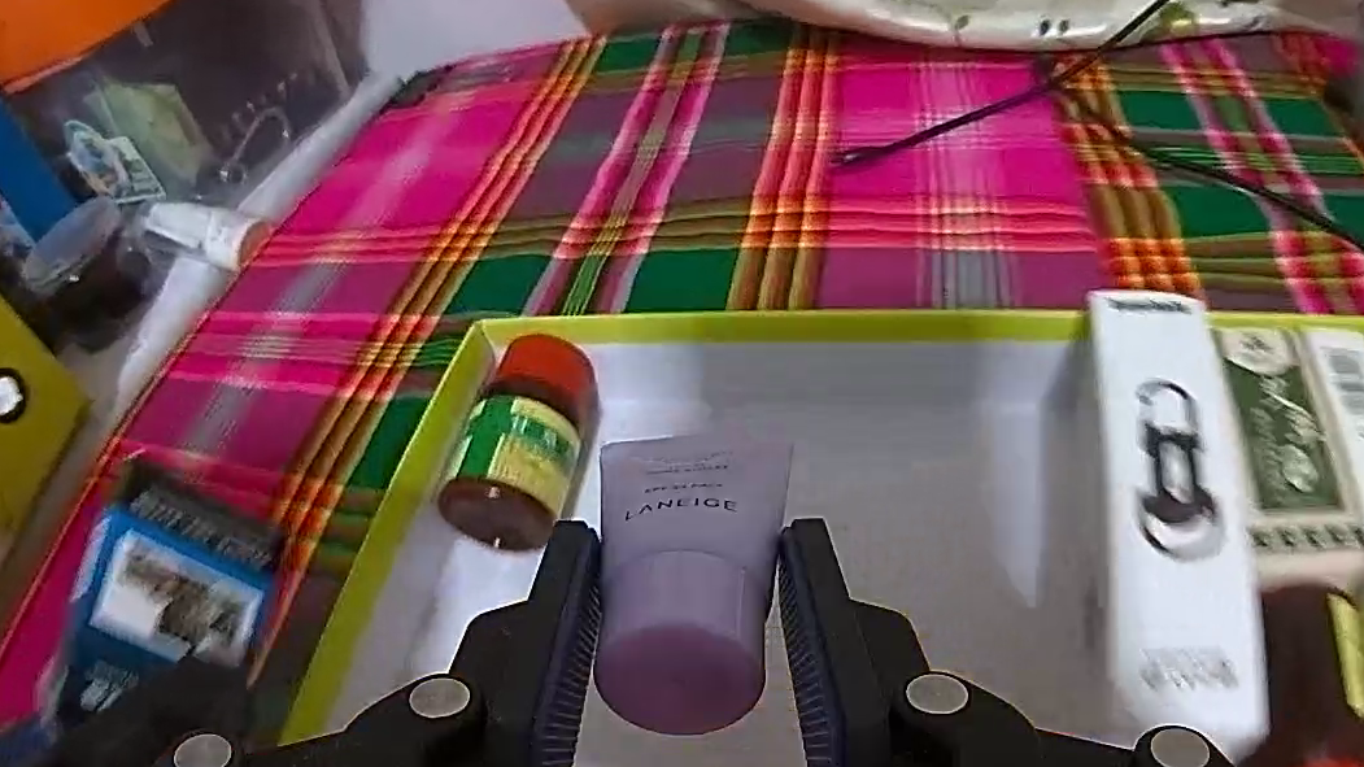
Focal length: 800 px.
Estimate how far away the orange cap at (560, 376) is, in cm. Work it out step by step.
Real size ≈ 2.7 cm
Opposite edges: (504, 353), (594, 391)
Apparent size = √((594 - 504)² + (391 - 353)²) = 98 px
Depth = focal length × real size / apparent size = 800 × 2.7 / 98 = 22.0 cm
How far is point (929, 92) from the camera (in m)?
0.340
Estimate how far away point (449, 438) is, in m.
0.213
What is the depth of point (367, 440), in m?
0.253
